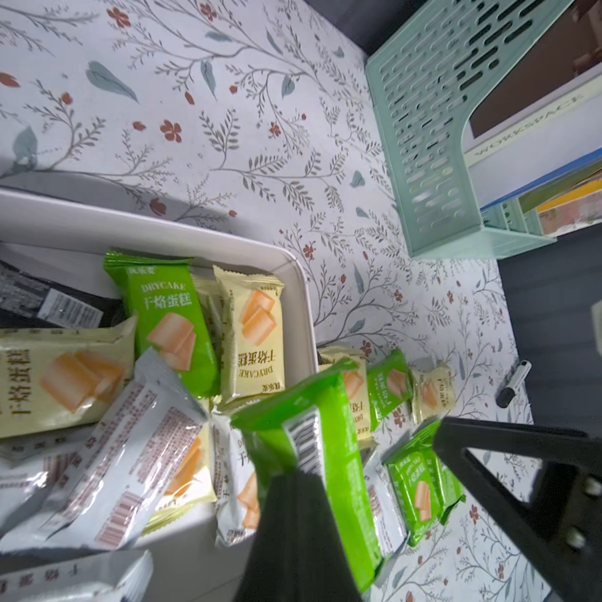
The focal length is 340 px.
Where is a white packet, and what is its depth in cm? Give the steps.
Pixel: (102, 500)
Endpoints: (77, 453), (154, 512)
Size in pixels = √((154 − 77)² + (512 − 453)²) = 97 px
Physical size ≈ 4.5 cm
Depth = focal length × physical size ÷ size in pixels = 340 × 4.5 ÷ 97 = 15.8 cm
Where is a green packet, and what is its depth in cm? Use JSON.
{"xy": [296, 427], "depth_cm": 9.1}
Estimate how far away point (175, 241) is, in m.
0.194
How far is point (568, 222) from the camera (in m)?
0.528
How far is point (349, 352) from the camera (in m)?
0.300
